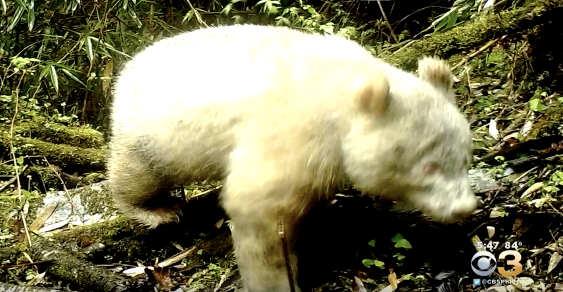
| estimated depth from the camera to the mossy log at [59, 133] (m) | 3.04 |
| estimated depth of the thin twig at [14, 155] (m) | 2.89 |
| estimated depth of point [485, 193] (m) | 2.47 |
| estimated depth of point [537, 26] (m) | 2.75 |
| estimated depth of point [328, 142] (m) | 2.25 |
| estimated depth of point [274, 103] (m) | 2.25 |
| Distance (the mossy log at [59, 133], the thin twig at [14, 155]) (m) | 0.19 |
